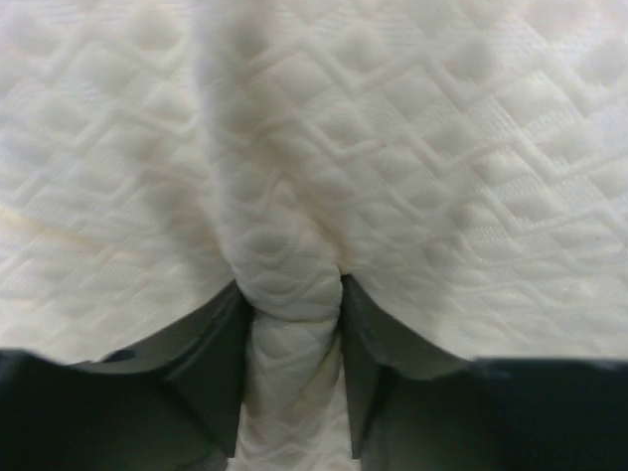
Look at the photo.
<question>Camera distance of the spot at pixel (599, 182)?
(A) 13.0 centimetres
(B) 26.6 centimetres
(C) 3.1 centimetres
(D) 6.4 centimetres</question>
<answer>(A)</answer>
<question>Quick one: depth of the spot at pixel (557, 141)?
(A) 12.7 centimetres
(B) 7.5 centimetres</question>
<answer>(A)</answer>
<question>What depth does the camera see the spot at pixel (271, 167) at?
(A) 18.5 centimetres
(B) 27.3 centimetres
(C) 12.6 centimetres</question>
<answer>(C)</answer>
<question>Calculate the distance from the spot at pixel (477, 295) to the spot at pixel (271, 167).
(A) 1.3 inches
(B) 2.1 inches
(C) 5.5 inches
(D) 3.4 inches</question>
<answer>(D)</answer>
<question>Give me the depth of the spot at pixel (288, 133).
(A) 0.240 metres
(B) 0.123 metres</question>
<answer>(B)</answer>
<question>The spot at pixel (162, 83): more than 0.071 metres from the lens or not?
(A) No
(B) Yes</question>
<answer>(B)</answer>
